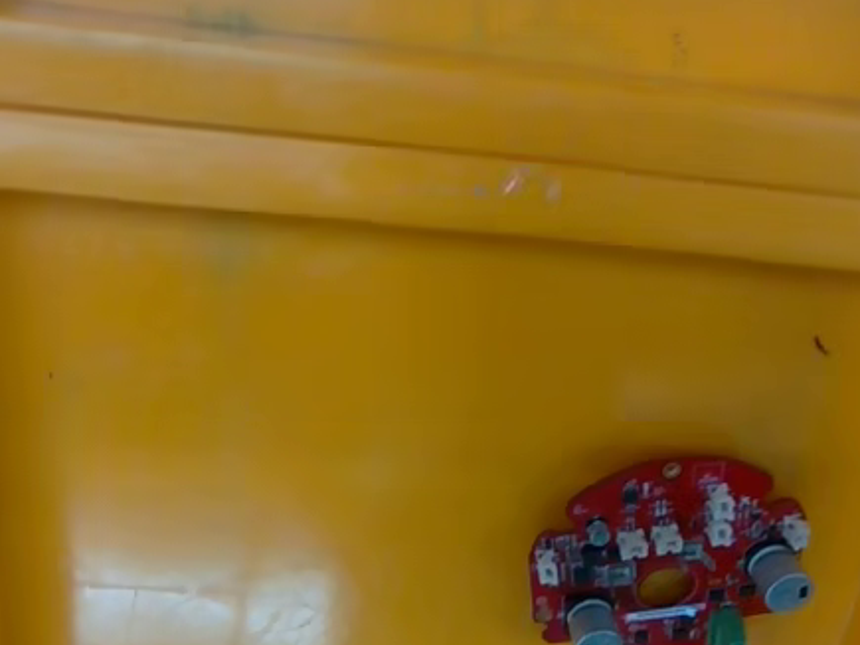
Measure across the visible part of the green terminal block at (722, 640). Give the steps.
Physical size: about 1.3 cm
Opposite edges: (708, 640), (746, 640)
Size in the image = 746 - 708 = 38 px
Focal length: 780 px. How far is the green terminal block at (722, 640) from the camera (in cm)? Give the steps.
Distance from the camera = focal length * physical size / size in the image = 780 * 1.3 / 38 = 26.7 cm
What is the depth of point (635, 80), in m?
0.207
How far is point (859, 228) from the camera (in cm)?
16.2
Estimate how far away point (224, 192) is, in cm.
15.3
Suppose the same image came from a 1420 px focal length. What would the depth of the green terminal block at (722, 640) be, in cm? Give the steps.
Distance from the camera = focal length * physical size / size in the image = 1420 * 1.3 / 38 = 48.6 cm
